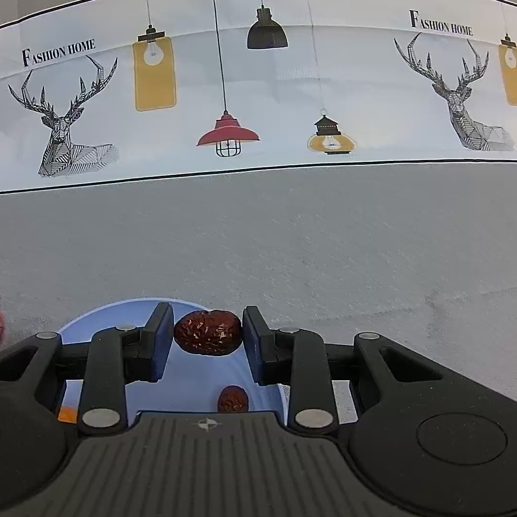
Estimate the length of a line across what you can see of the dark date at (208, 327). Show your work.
Physical size ≈ 1.7 cm
Edge pixels: (208, 310), (208, 355)
Size in the image = 355 - 310 = 45 px
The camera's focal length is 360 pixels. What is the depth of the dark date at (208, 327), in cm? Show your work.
Depth = focal length · physical size / size in the image = 360 · 1.7 / 45 = 13.6 cm
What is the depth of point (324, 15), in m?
0.44
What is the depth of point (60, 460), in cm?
4.4
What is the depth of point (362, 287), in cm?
29.8
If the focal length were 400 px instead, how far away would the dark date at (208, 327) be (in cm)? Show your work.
Depth = focal length · physical size / size in the image = 400 · 1.7 / 45 = 15.1 cm
